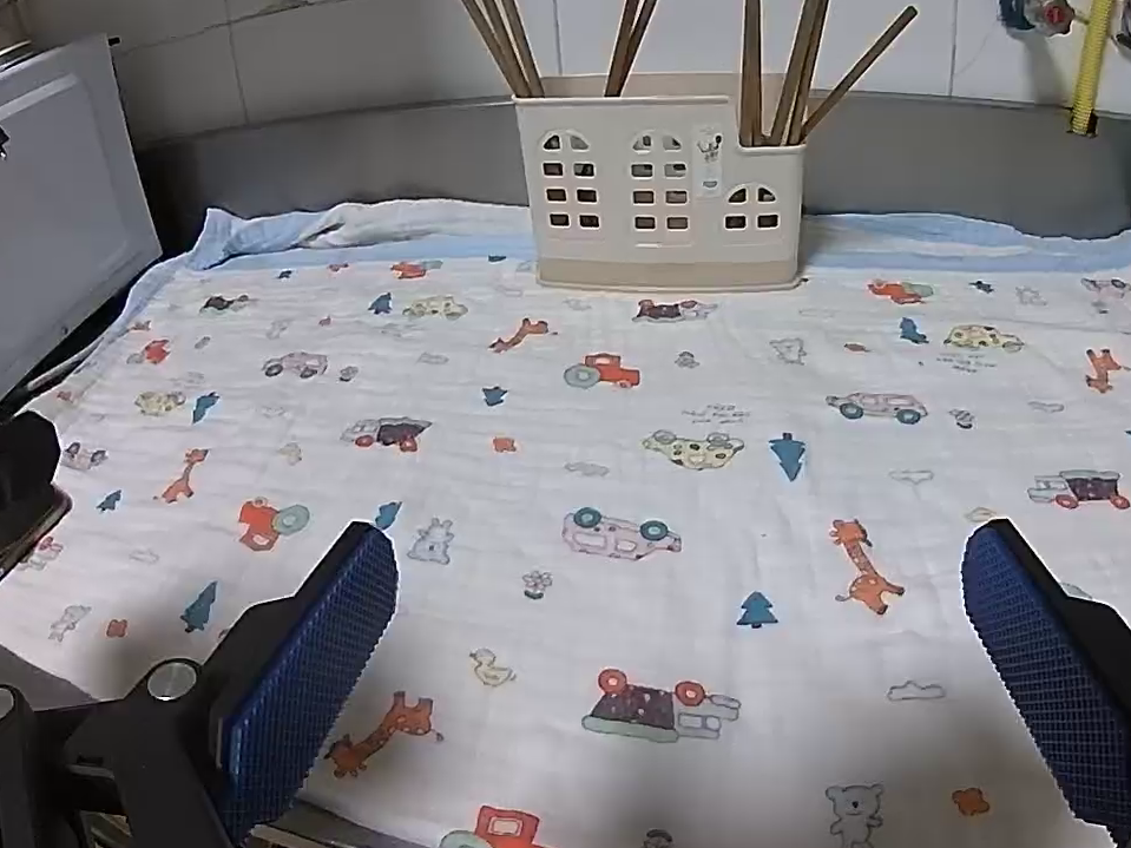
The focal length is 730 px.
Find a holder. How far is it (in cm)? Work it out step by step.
Pixel: (646, 194)
Edge pixels: (527, 182), (801, 182)
Span in pixels = 801 - 527 = 274 px
True span ≈ 18.9 cm
Depth = focal length · true span / span in pixels = 730 · 18.9 / 274 = 50.4 cm
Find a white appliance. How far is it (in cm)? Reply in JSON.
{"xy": [63, 215], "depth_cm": 46.7}
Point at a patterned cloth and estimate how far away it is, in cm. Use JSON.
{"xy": [678, 657], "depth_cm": 27.0}
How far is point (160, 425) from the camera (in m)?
0.395
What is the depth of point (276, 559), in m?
0.309
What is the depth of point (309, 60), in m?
0.585
